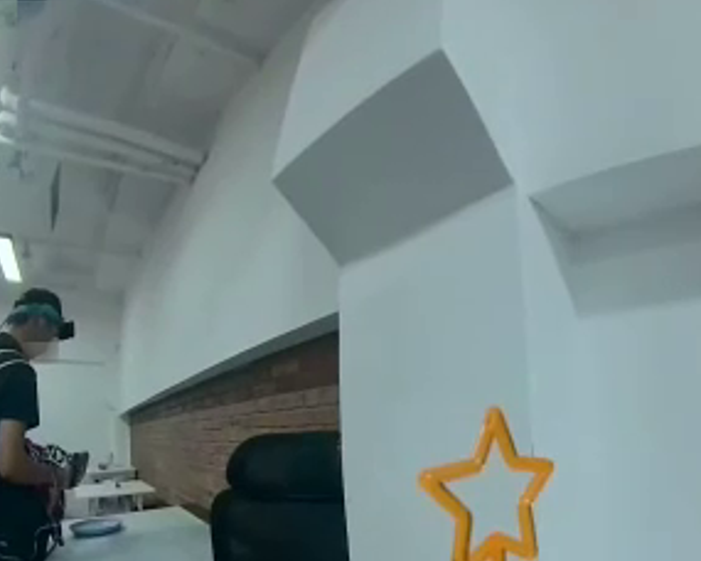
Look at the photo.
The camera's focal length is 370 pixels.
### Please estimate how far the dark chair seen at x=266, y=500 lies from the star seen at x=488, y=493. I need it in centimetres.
Around 66.3cm, point to point.

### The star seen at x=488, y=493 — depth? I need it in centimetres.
38.2cm, roughly.

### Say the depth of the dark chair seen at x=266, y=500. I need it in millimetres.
Approximately 849mm.

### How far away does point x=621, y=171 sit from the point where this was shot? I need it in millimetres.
It's roughly 396mm from the lens.

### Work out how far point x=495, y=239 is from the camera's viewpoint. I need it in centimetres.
About 48.2cm from the camera.

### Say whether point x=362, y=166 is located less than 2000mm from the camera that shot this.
Yes

